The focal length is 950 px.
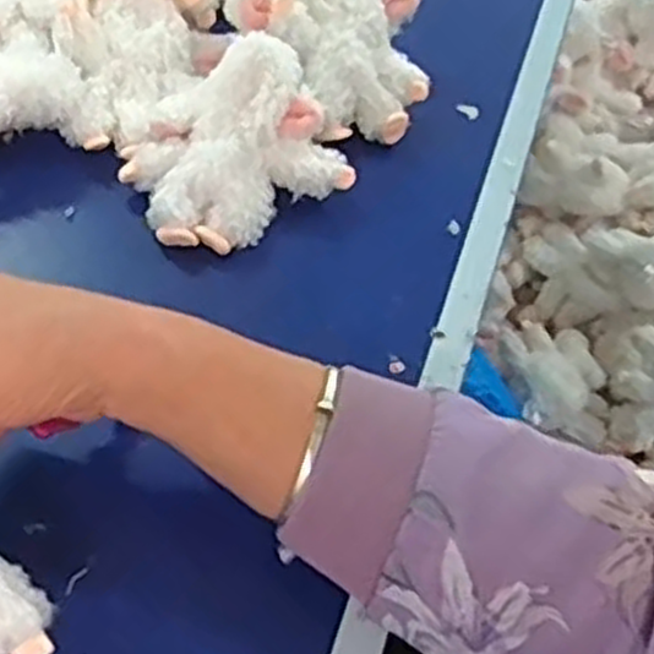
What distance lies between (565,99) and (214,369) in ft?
2.743

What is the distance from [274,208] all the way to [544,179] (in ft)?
2.054

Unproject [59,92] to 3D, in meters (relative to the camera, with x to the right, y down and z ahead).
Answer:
(-0.149, -0.130, 0.506)

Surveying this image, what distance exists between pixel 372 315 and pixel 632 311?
0.598 metres

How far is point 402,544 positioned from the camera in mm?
376

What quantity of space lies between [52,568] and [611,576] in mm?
221

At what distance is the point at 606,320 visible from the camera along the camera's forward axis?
105.2 cm

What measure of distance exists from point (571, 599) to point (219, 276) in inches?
9.08

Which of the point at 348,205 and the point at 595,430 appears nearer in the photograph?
the point at 348,205

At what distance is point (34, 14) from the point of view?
545 mm

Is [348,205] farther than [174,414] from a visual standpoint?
Yes

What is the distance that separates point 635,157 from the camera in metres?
1.084

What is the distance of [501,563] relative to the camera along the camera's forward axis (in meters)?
0.375

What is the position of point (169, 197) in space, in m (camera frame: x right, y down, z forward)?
(-0.084, -0.069, 0.497)

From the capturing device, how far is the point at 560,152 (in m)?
1.069

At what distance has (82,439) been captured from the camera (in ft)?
1.441

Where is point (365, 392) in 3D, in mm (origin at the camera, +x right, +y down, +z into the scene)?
(15, 26, 404)

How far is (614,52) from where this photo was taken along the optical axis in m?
1.097

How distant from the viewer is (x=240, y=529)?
436mm

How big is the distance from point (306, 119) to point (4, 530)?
26.3 centimetres

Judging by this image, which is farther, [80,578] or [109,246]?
[109,246]

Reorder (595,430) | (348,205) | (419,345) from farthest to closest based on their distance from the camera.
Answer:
(595,430) > (348,205) > (419,345)

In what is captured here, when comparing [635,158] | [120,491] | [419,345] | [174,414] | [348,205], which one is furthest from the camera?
[635,158]
